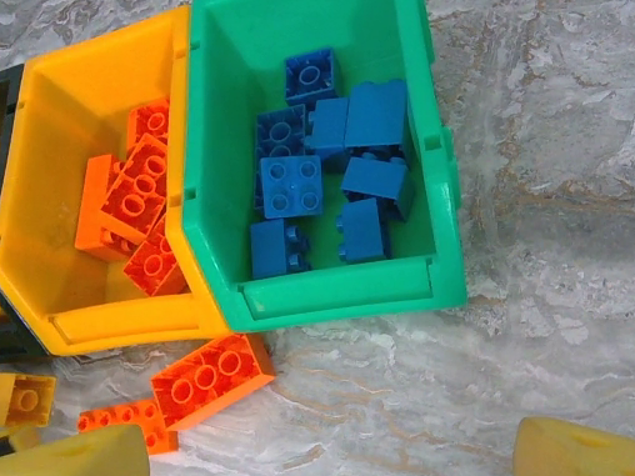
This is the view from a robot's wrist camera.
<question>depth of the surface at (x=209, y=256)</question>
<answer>23.0 cm</answer>
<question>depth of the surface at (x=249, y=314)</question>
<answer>24.5 cm</answer>
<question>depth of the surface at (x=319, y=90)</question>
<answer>29.2 cm</answer>
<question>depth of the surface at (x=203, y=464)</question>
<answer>26.8 cm</answer>
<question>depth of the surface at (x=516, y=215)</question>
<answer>25.6 cm</answer>
